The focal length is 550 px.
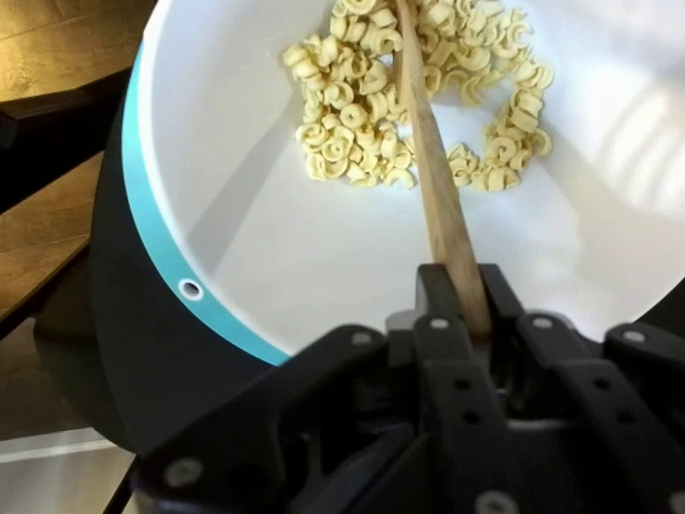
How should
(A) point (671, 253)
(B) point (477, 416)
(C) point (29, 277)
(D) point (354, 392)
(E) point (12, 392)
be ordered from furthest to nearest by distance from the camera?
(E) point (12, 392), (C) point (29, 277), (A) point (671, 253), (D) point (354, 392), (B) point (477, 416)

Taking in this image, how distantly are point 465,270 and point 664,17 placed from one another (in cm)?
20.2

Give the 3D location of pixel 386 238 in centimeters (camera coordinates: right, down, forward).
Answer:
(3.1, -1.3, 39.0)

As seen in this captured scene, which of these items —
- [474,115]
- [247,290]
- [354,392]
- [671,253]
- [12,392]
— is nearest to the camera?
[354,392]

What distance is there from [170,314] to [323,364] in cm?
44.8

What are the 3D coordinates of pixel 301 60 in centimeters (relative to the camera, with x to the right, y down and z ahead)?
(-2.4, -11.7, 32.8)

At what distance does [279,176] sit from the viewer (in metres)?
0.365

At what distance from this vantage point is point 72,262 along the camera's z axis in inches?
47.99

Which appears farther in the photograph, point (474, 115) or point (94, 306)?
point (94, 306)

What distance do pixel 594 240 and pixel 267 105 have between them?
21.1 centimetres

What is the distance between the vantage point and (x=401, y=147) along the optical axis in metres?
0.383

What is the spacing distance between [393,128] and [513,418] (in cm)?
27.8

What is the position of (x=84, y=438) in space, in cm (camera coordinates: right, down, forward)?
(-83.1, 58.7, 182.5)

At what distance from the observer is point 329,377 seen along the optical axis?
10.7 centimetres

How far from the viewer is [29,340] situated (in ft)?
5.647

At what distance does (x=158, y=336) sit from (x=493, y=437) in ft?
1.664

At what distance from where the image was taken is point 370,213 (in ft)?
1.296

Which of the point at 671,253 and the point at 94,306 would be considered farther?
the point at 94,306

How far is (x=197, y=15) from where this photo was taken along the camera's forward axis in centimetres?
25.3

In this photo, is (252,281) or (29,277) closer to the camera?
(252,281)

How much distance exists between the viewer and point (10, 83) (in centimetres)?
128.1

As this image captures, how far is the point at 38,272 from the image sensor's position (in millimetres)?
1573

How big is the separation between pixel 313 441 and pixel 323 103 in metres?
0.291
